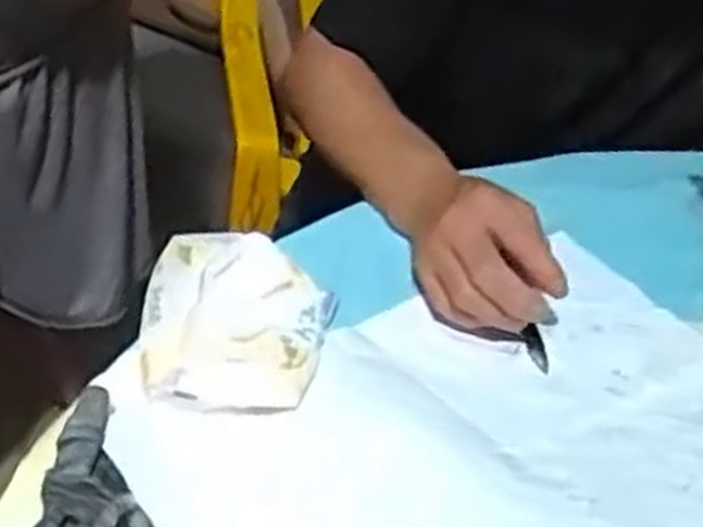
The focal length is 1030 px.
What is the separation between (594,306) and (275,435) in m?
0.282

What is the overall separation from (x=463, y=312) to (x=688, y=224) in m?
0.275

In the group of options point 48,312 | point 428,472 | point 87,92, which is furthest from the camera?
point 48,312

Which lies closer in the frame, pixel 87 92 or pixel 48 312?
pixel 87 92

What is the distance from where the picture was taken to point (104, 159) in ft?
3.440

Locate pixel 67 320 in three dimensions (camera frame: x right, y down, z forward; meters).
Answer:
(-0.335, 0.068, 1.208)

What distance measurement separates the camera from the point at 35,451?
1.944 ft

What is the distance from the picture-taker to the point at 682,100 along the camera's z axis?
1.136 meters

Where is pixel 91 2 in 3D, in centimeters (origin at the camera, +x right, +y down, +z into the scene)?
(-22.7, -22.8, 88.4)

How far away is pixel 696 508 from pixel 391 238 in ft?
1.076

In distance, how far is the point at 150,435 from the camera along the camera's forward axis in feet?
2.120

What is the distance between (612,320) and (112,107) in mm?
524

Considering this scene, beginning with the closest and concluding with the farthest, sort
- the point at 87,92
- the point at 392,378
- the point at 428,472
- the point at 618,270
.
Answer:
1. the point at 428,472
2. the point at 392,378
3. the point at 618,270
4. the point at 87,92

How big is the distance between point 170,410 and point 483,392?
0.203 meters

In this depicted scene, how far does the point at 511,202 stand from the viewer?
2.367 feet

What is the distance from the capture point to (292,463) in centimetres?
62.3

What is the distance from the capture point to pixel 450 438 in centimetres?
64.1

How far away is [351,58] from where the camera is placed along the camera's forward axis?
2.992 ft

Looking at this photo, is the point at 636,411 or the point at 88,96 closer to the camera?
the point at 636,411

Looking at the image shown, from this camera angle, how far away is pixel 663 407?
2.304 ft

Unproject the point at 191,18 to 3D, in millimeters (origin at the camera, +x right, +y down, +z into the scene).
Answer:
(-422, -647, 2691)

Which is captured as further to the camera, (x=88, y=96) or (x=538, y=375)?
(x=88, y=96)
